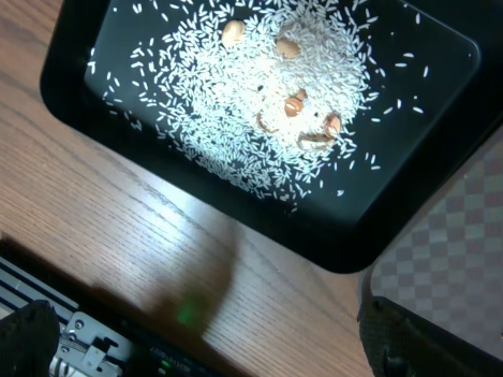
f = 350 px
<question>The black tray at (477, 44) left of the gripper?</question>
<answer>no</answer>
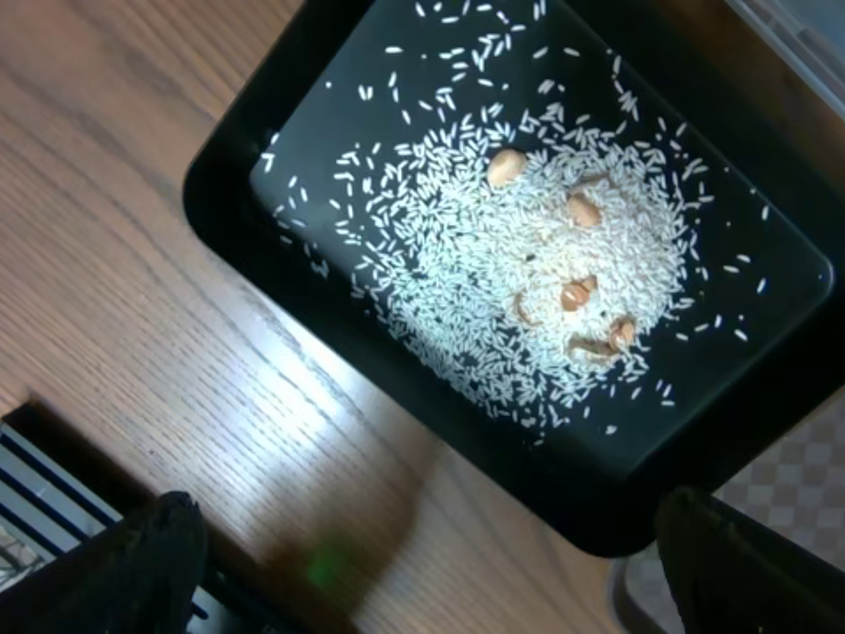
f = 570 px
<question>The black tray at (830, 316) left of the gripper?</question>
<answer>no</answer>
